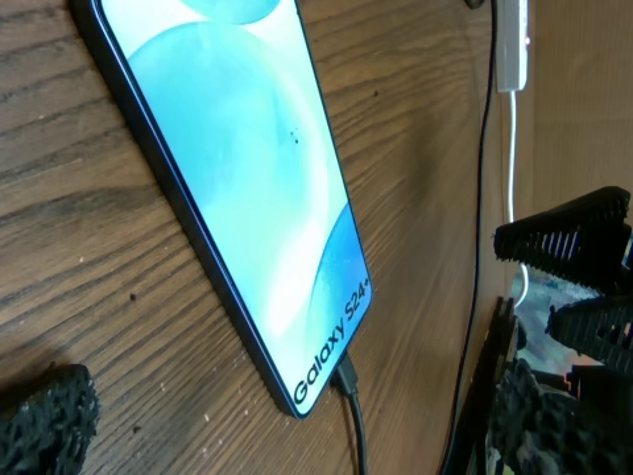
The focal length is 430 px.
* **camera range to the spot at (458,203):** 15 inches
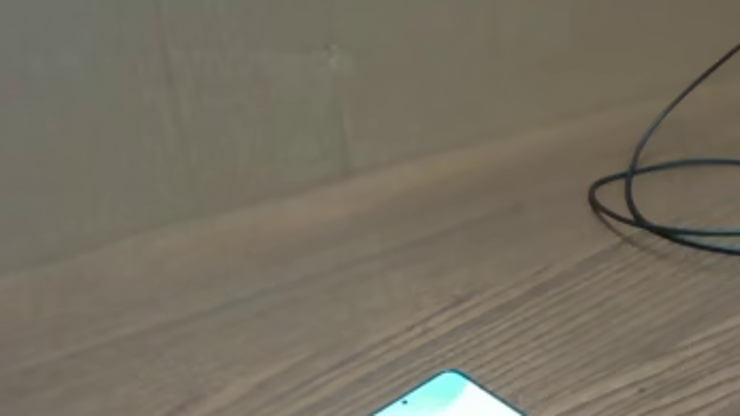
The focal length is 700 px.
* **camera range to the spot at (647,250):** 19 inches
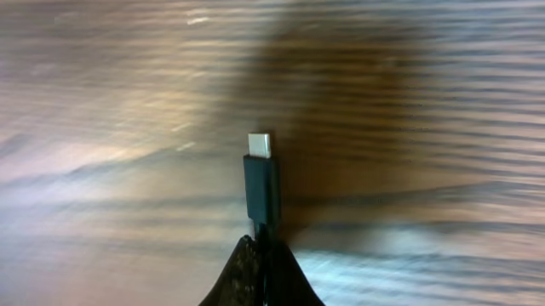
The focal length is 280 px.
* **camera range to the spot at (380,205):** 3 inches
